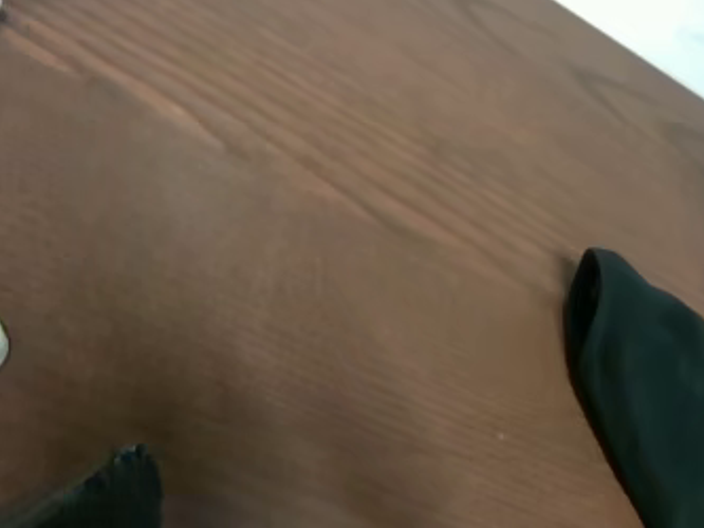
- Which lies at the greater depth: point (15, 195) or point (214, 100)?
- Point (214, 100)
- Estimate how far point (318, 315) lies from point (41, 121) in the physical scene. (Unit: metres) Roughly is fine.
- 0.13 m
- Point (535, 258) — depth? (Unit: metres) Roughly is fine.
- 0.35 m
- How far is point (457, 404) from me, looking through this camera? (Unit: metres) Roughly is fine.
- 0.28 m
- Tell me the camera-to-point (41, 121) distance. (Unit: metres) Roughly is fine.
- 0.28 m
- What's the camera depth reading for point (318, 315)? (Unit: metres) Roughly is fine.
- 0.28 m
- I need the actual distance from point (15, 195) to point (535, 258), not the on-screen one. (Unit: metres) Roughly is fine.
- 0.23 m
